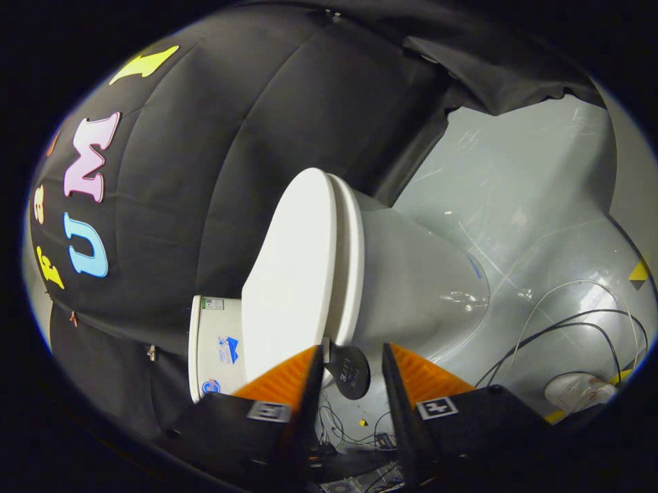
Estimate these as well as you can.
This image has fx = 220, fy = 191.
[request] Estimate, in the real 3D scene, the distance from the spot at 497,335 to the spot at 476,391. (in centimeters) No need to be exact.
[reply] 49 centimeters
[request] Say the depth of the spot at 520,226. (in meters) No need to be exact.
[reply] 0.39 meters
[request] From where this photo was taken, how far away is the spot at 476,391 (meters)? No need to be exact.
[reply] 0.06 meters
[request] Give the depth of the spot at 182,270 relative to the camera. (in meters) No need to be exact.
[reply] 0.73 meters
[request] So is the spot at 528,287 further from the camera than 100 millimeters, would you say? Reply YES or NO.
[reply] YES
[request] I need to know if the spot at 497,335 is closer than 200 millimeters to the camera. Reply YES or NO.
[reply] NO
